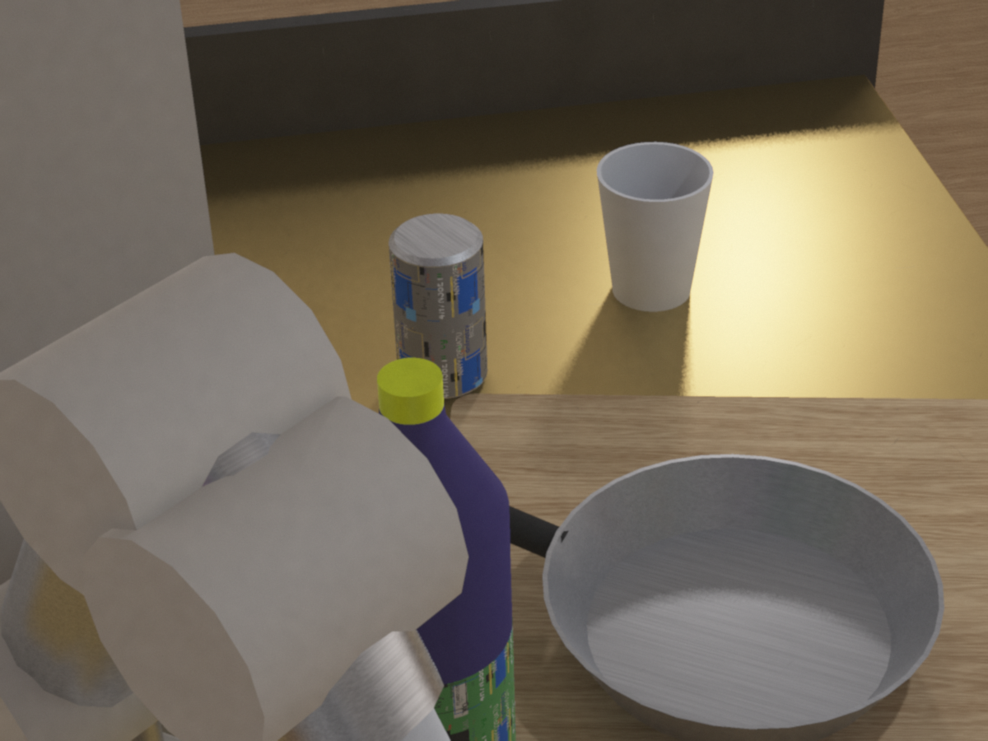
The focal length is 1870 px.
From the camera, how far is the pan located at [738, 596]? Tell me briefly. It's roughly 1175 mm from the lens.
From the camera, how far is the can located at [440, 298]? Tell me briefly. It's roughly 1296 mm from the lens.
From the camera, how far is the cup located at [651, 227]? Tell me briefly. It's roughly 1380 mm from the lens.
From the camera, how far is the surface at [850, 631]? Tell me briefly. It's roughly 1148 mm from the lens.
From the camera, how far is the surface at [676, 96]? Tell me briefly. It's roughly 1711 mm from the lens.
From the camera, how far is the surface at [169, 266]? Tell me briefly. It's roughly 916 mm from the lens.
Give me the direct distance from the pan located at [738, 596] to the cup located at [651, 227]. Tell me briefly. Roughly 323 mm.
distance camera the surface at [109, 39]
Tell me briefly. I'd say 839 mm.
